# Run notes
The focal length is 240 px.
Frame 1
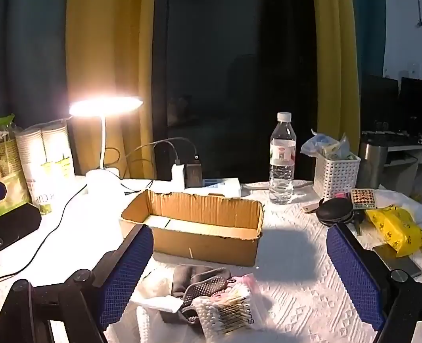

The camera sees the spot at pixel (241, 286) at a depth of 12.3in.
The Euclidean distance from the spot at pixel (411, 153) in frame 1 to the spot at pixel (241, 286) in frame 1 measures 65.4in.
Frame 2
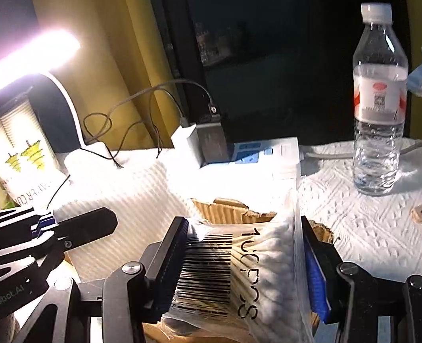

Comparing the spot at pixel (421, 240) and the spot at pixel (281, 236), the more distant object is the spot at pixel (421, 240).
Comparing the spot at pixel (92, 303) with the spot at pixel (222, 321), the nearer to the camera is the spot at pixel (92, 303).
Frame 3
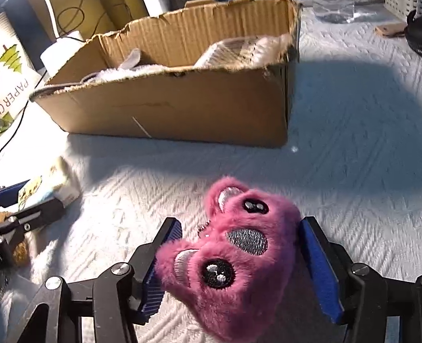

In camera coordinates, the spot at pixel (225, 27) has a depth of 8.4in.
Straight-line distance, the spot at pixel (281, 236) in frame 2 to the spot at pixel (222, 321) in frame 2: 1.8in.
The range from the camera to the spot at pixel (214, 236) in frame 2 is 4.5in.
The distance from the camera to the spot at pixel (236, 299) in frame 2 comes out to 3.6in.
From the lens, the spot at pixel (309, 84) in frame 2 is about 26.7in away.
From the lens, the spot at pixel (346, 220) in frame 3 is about 4.6in away.
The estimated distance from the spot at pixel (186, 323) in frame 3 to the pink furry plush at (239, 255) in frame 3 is 2.5in.
